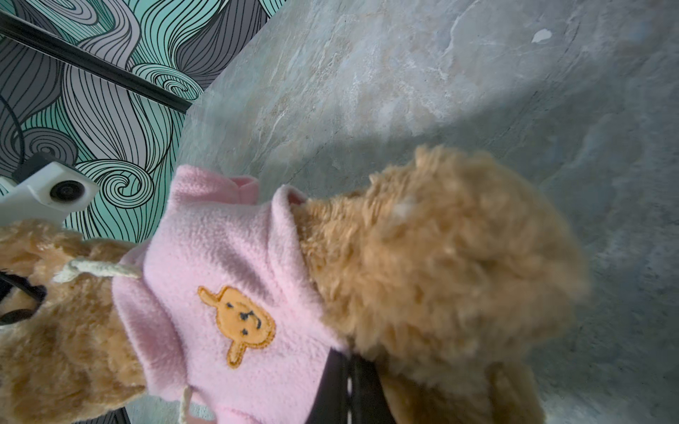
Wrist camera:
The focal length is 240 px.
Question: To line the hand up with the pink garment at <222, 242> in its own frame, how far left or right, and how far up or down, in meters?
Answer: 0.058 meters left; 0.024 meters up

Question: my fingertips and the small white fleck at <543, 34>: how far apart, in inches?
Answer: Approx. 7.3 inches

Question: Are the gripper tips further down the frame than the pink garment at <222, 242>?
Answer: Yes

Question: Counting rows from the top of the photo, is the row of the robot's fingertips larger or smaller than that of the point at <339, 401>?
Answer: Smaller

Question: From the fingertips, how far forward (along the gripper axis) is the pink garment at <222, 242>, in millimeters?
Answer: Approx. 32 millimeters

